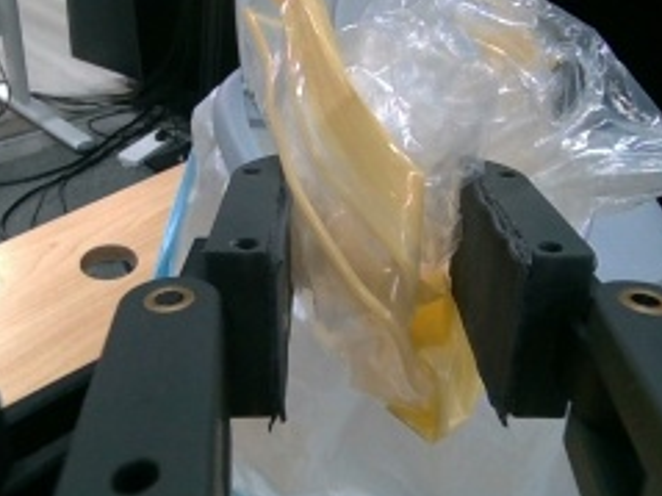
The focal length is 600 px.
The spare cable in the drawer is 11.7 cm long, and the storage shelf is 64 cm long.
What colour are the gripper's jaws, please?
Black
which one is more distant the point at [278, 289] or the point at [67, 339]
the point at [67, 339]
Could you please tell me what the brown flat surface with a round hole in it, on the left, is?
It is a wooden tabletop with a round hole in it.
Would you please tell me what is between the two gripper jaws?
A crumpled, clear and yellow plastic package
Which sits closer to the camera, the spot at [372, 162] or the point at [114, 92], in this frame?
the spot at [372, 162]
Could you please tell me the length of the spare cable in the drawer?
The spare cable in the drawer is 11.7 cm long.
